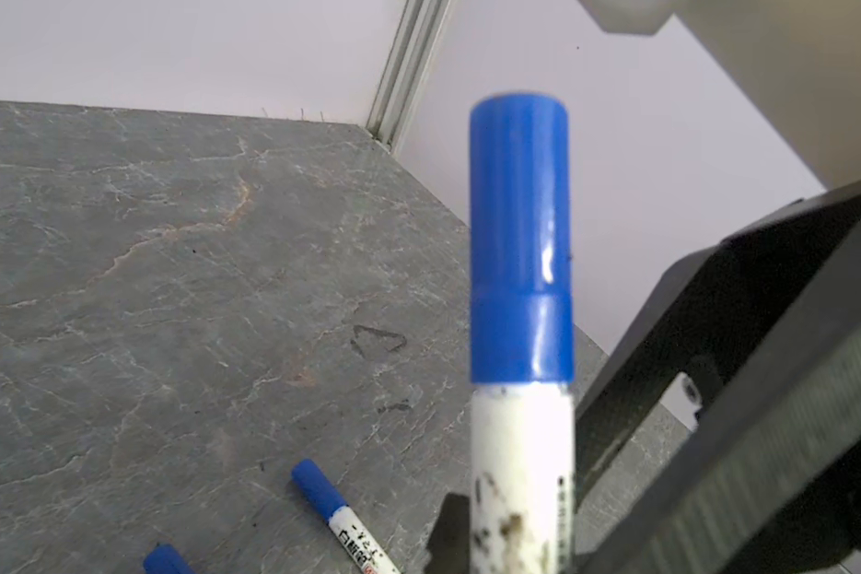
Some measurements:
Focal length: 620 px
- the depth at the blue pen cap at column 522, row 306? Roughly is fine. Use a full sentence.
- The blue pen cap at column 522, row 306 has a depth from the camera of 3 in.
- Say the depth of the glossy blue cap at column 325, row 497. Roughly is fine. Use a full sentence.
- The glossy blue cap at column 325, row 497 is at a depth of 13 in.
- Please determine how far apart the blue pen cap at column 522, row 306 and the glossy blue cap at column 325, row 497 are. Roughly is fine. Use a full sentence.
- The distance of the blue pen cap at column 522, row 306 from the glossy blue cap at column 325, row 497 is about 11 in.
